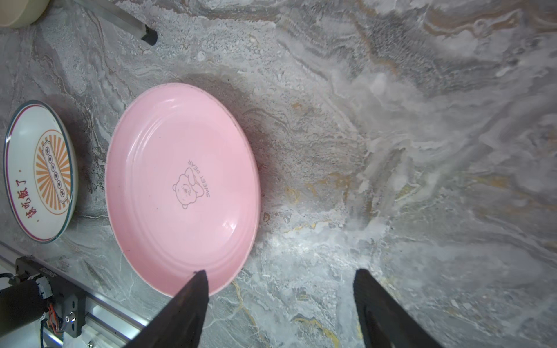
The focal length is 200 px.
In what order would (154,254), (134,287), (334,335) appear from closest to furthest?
(334,335), (154,254), (134,287)

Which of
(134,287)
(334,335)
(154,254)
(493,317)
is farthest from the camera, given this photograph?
(134,287)

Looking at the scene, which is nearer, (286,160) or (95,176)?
(286,160)

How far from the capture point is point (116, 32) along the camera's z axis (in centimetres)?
25.2

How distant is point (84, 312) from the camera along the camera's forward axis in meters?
0.306

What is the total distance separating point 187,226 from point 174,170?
2.46 inches

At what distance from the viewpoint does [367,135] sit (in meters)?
0.156

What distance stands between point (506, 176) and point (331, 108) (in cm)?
12.3

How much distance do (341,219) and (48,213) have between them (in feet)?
1.494

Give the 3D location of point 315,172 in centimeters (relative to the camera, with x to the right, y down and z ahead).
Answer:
(3.1, 0.2, 17.2)

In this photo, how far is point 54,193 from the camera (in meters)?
0.310

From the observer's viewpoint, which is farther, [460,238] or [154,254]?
[154,254]

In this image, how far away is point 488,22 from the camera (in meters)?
0.128

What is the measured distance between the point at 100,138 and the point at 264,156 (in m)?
0.255

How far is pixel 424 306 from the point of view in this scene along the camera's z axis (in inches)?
5.80

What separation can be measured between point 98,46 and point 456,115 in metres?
0.411

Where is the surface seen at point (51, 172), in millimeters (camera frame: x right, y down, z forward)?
(-364, 4, 310)

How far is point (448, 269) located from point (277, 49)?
21.5cm

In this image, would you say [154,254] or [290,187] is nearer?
[290,187]

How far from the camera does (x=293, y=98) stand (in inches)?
6.90

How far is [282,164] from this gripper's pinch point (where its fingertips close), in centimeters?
10.4

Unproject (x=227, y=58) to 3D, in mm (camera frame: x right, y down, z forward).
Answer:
(-53, -106, 197)

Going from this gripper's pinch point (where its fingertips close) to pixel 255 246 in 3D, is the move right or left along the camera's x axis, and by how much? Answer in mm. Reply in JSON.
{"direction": "left", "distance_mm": 24}

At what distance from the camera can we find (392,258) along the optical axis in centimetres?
15.4

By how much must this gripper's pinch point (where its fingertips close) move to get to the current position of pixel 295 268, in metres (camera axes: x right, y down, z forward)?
(0.016, 0.036, 0.088)

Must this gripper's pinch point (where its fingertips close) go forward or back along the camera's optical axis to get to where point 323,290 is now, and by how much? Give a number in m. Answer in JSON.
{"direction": "forward", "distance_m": 0.079}

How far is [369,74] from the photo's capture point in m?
0.153
